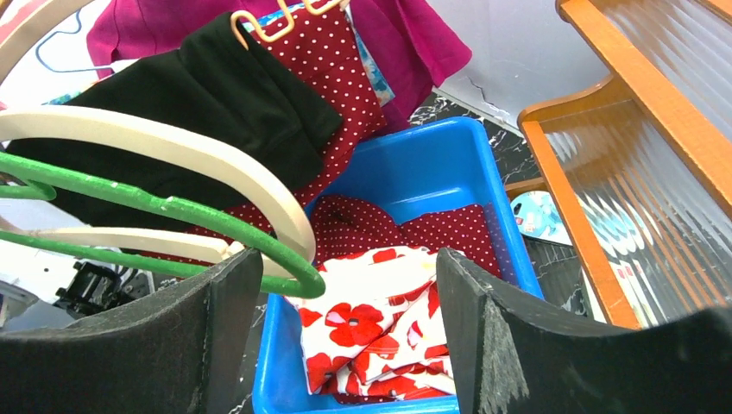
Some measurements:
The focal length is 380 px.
Hit the black cloth at [214, 88] from its left side, as seen in the image: would it move toward the picture's middle?
Answer:
yes
Reading the photo left to right like a line of English text, do you come to the black cloth at [214, 88] after or before the photo's centre?
Answer:
before
